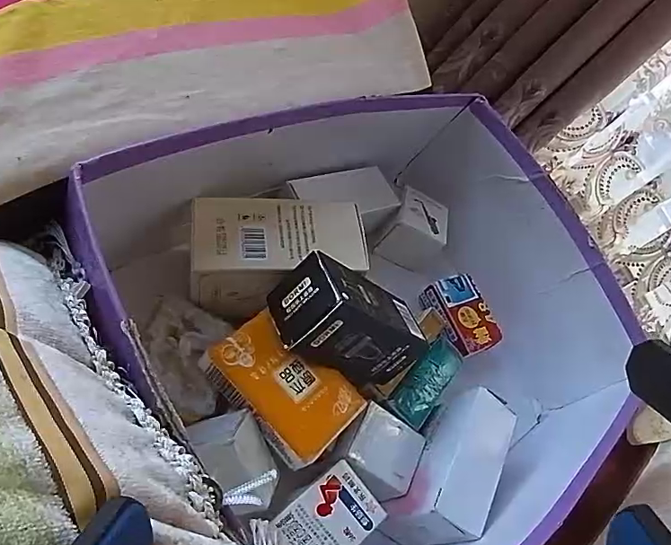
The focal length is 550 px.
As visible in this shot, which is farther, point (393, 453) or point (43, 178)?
point (393, 453)

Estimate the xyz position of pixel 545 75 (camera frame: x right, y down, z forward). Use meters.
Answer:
(0.352, -0.349, 0.867)

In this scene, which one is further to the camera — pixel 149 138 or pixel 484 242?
pixel 484 242

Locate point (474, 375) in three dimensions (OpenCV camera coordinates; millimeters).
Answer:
(101, 74, 389)

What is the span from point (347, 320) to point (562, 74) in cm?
79.6

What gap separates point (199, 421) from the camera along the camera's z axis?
0.864 feet

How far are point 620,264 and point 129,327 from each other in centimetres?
102.5

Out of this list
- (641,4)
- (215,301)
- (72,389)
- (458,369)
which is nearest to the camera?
(72,389)

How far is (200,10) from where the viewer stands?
29.5 centimetres

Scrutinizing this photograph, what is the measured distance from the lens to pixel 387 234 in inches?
15.32

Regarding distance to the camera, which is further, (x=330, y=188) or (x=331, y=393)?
(x=330, y=188)

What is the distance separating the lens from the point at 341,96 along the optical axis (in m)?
0.31

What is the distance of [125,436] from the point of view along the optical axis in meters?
0.12

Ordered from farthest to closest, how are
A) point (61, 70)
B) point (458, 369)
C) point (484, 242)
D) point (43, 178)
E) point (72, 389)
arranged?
point (484, 242), point (458, 369), point (61, 70), point (43, 178), point (72, 389)

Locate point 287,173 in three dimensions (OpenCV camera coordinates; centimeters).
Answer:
(-2.9, -6.0, 33.4)

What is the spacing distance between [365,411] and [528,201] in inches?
7.72

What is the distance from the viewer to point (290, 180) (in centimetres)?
34.3

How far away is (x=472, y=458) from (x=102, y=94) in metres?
0.26

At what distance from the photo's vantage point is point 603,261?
1.168 feet

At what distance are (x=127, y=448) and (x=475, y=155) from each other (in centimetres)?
33.7

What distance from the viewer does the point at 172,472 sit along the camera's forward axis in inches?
5.08

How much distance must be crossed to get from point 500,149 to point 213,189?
0.21m

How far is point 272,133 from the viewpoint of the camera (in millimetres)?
280
